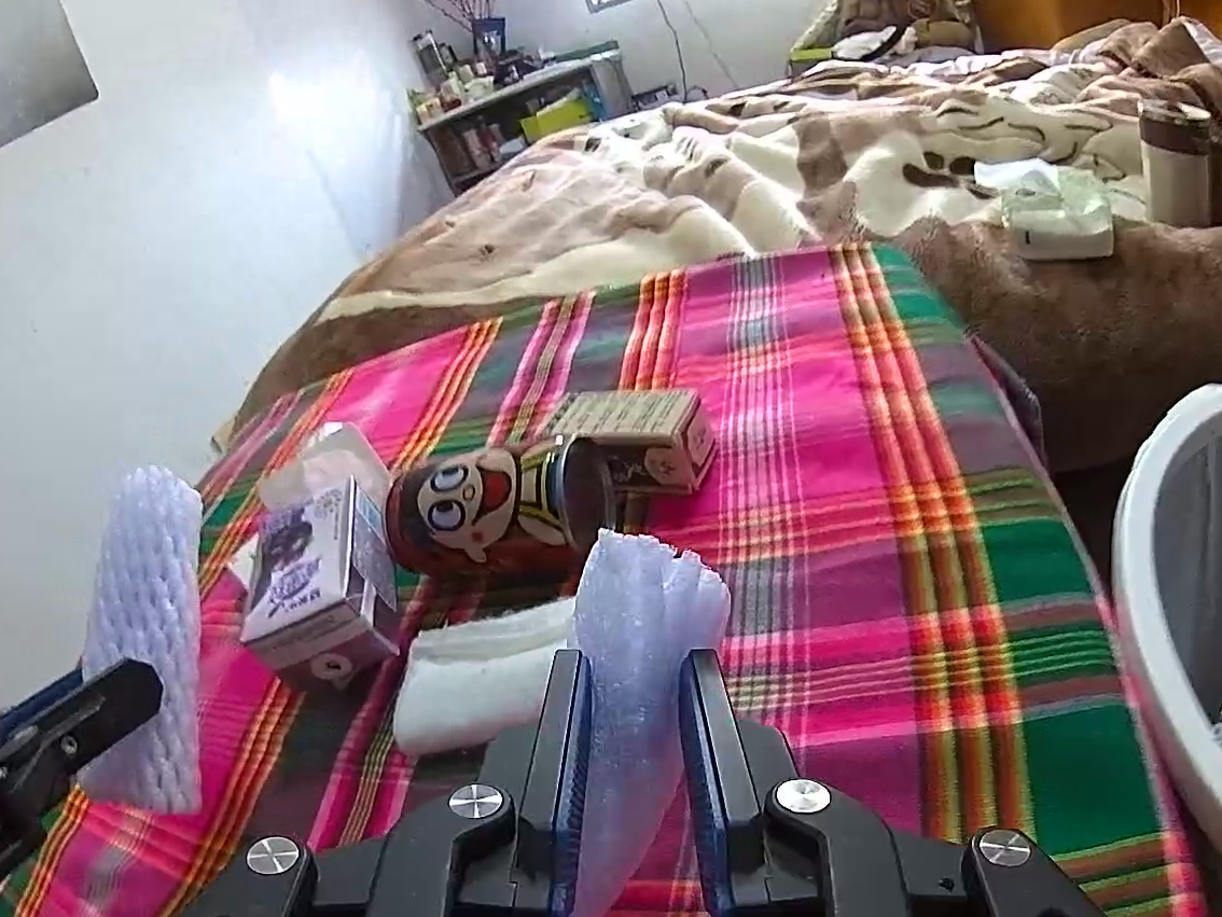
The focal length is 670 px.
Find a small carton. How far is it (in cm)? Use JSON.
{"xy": [654, 439], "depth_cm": 25.5}
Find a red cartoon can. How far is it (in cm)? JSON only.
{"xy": [511, 511], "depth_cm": 23.7}
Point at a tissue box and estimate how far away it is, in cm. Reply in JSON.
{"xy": [319, 599], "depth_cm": 21.0}
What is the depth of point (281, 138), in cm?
147.3
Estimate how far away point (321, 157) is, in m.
1.630
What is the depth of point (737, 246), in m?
0.574
